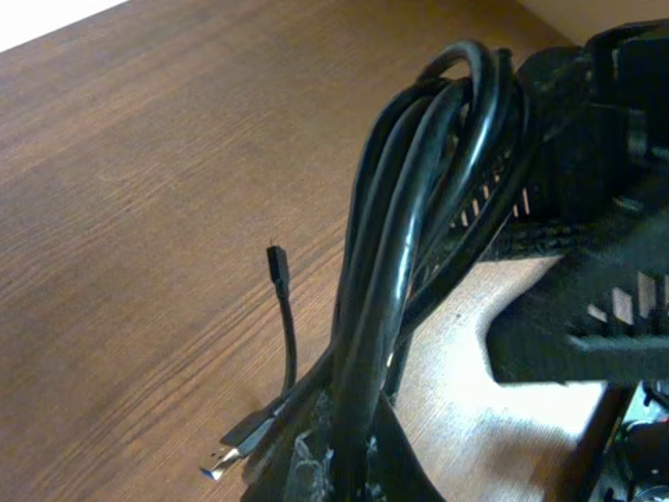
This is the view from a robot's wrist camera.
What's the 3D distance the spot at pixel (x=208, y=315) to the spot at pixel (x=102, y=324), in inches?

about 3.5 inches

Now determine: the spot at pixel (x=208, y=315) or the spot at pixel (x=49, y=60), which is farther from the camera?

the spot at pixel (x=49, y=60)

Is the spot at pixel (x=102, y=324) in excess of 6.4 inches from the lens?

yes

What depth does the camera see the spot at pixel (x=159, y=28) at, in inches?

about 22.3 inches

